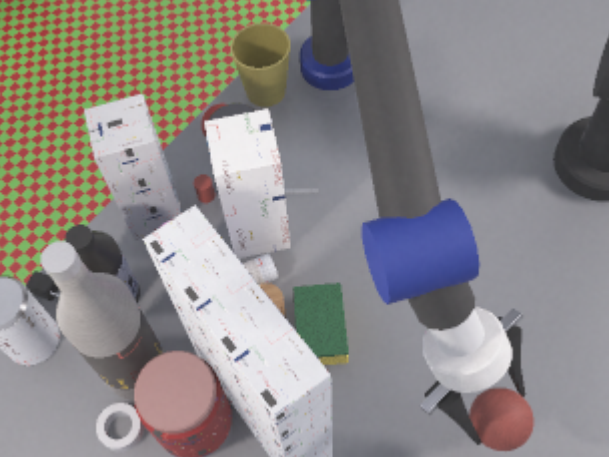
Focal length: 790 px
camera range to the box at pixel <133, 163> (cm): 86.2
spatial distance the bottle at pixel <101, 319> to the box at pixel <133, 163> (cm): 20.6
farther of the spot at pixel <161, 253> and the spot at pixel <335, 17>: spot at pixel <335, 17>
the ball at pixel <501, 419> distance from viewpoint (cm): 75.3
